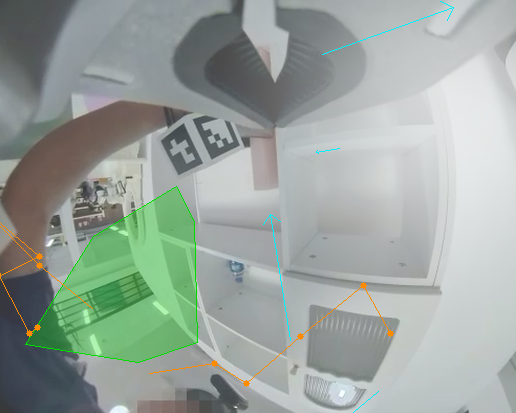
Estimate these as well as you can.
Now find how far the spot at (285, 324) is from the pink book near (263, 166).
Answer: About 14.5 inches apart.
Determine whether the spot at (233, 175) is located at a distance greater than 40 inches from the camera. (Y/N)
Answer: N.
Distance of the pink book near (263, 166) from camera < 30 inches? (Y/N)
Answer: Y.
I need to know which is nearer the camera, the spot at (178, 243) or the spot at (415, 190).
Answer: Pretty sure it's the spot at (415, 190).
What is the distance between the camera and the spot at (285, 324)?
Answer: Close to 12.9 inches.
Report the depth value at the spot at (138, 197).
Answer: Maybe 55.7 inches.
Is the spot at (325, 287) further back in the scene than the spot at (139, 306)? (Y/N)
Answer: N.
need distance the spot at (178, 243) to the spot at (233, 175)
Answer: approx 15.0 inches
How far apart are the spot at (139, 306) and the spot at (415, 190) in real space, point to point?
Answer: ~237.3 inches
